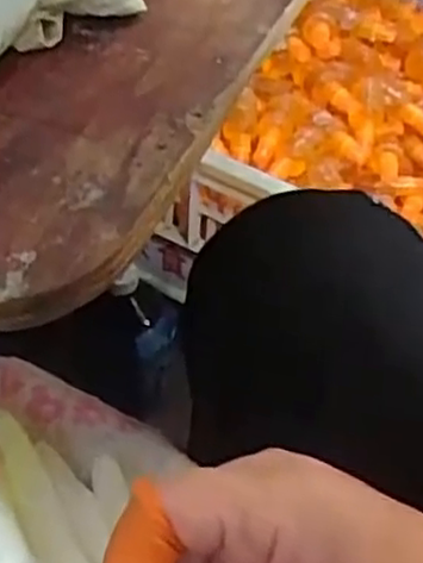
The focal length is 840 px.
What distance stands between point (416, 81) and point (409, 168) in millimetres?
110

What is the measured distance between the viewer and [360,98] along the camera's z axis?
2.643 ft

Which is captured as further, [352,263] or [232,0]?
[352,263]

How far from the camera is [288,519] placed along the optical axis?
0.710ft

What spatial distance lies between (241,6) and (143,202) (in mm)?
122

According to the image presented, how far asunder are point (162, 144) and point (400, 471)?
0.619 ft

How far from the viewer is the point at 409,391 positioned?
0.392 m

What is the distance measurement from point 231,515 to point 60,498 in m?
0.176

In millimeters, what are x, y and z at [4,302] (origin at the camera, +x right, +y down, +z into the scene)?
(-70, 7, 277)

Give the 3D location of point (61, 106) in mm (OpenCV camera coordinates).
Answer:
(-61, -72, 338)

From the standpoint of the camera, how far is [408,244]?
0.415 m

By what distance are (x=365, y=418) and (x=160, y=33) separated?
197 millimetres

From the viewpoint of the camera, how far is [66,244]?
292 millimetres

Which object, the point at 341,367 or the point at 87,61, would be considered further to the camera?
the point at 341,367

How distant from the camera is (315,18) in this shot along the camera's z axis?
81.9cm

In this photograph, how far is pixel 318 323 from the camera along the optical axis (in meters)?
0.409

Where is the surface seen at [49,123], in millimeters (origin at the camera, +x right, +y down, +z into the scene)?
(-65, -64, 333)

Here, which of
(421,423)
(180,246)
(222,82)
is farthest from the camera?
(180,246)

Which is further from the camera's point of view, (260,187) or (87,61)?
(260,187)

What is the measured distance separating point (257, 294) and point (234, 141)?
0.367 m

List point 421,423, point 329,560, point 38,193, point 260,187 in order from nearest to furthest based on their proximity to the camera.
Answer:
1. point 329,560
2. point 38,193
3. point 421,423
4. point 260,187

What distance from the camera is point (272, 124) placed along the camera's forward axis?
0.758 m

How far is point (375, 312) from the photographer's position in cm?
40.9
